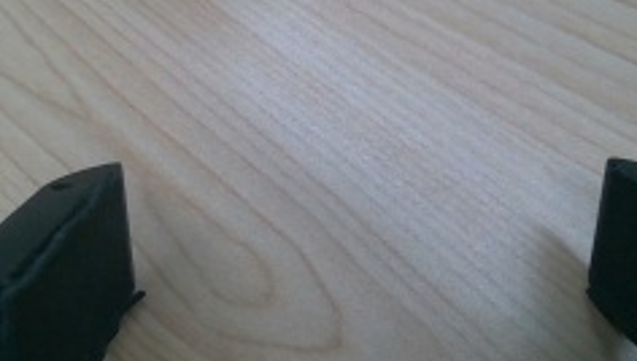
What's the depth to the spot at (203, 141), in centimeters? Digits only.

11.4

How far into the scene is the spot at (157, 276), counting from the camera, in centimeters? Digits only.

10.3

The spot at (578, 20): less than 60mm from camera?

no

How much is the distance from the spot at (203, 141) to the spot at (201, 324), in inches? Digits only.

1.4

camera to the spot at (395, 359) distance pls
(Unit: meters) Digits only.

0.097

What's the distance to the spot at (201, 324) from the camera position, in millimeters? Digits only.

99

